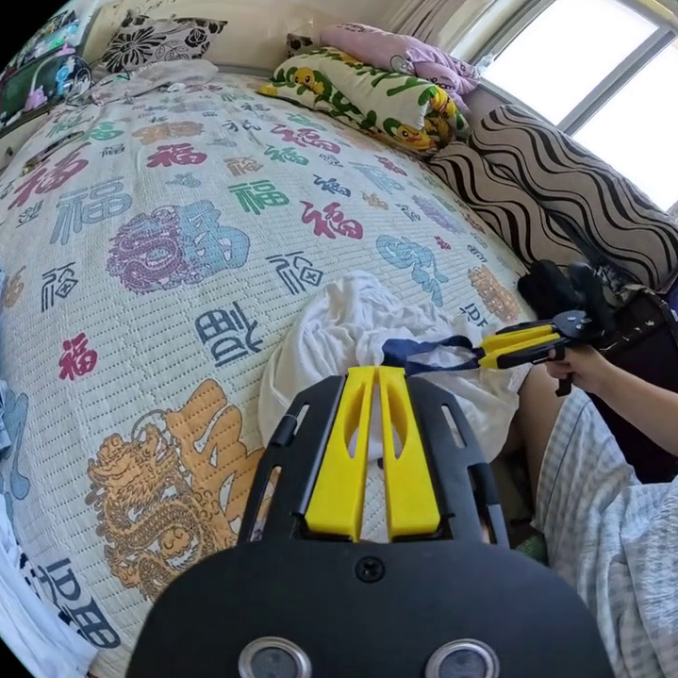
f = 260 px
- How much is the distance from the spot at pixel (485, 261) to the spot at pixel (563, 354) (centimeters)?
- That's roughly 43.1 cm.
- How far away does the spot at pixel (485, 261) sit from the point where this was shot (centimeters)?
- I'd say 58.9 cm.
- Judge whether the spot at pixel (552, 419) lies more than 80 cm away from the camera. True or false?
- false
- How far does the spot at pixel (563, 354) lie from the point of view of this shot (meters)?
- It's 0.232 m away.
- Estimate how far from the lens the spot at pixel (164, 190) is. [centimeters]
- Approximately 31.4 cm.
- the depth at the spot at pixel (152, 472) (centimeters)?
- Depth: 15.9 cm.
